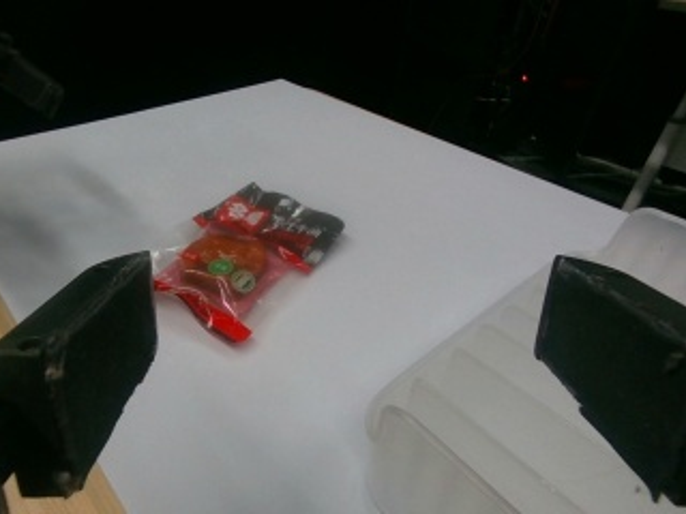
- Taking the surface at (x=329, y=390) as the reference, how far behind it is the surface at (x=7, y=225) in depth? A rough figure will do.
- That's about 10 cm.
- farther from camera: the surface at (x=176, y=283) than the surface at (x=33, y=138)?
- No.
- What's the depth to the surface at (x=652, y=260)? A rough figure will do.
- About 31 cm.
- Does the gap between the lens and the surface at (x=350, y=328) exceed 50 cm?
- No.
- How far back from the lens is the surface at (x=241, y=283)? A rough figure will do.
- 32 cm, roughly.
- Let me check the distance from the surface at (x=241, y=283) to the surface at (x=350, y=328). A rough figure will do.
- approx 8 cm
- Length of the straight line joining the surface at (x=33, y=138) and the surface at (x=652, y=260)? A rough figure will do.
- Roughly 61 cm in a straight line.
